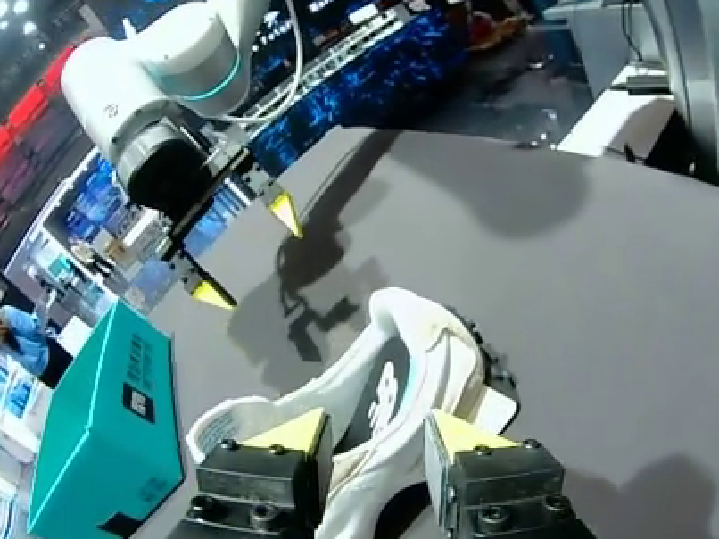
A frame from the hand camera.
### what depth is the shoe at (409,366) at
22 centimeters

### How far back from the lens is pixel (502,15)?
293 centimeters

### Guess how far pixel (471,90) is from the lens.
251 centimeters

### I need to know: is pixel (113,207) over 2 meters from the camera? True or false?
True

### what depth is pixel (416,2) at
246 centimeters

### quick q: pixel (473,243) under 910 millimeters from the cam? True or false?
True

